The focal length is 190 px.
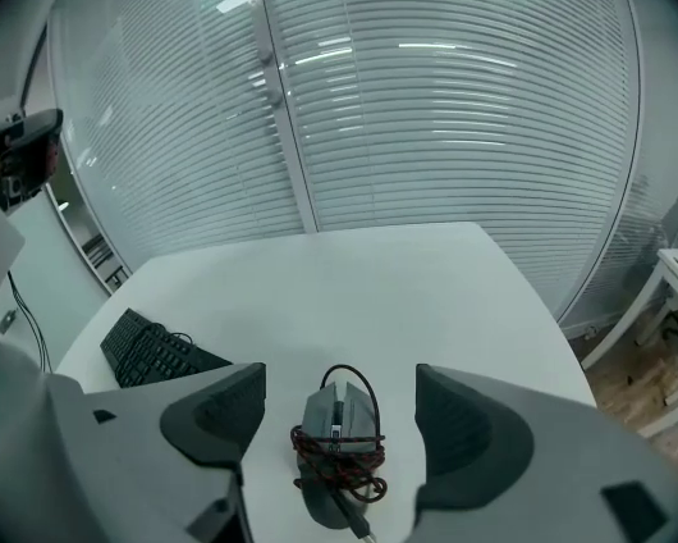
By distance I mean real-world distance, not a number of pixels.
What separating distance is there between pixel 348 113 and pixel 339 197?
164 mm

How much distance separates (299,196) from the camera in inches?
15.02

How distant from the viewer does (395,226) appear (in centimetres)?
38.2

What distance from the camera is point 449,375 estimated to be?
0.211 ft

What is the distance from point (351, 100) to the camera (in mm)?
272

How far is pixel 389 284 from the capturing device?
26.5 centimetres

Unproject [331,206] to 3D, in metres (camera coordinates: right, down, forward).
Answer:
(-0.015, -0.137, 0.396)

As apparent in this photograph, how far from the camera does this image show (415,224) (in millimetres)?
376

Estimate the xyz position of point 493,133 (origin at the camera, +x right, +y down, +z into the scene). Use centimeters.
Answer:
(28.6, -25.1, 25.3)

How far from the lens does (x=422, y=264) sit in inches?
11.14

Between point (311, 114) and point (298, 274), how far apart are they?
0.298 metres

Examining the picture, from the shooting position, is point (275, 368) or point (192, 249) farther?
point (192, 249)

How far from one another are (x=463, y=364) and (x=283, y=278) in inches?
10.91

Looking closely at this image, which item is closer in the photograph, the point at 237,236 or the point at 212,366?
the point at 212,366

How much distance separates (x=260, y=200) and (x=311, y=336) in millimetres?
335

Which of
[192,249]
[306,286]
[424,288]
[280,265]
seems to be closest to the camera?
[424,288]

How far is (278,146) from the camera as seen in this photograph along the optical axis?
0.340 m
